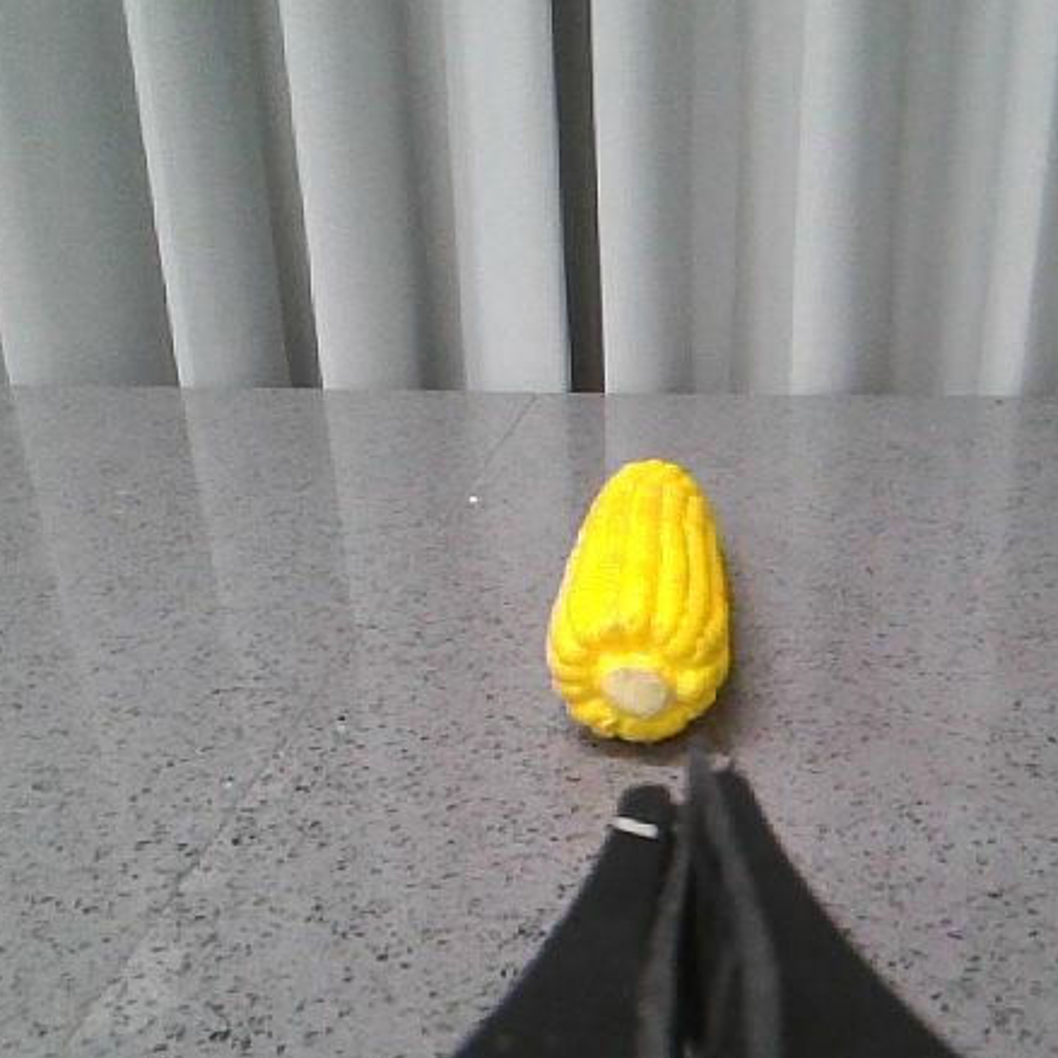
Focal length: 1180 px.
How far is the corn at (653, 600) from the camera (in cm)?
33.9
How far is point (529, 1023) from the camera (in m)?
0.07
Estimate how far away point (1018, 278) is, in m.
0.67
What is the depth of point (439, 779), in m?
0.32
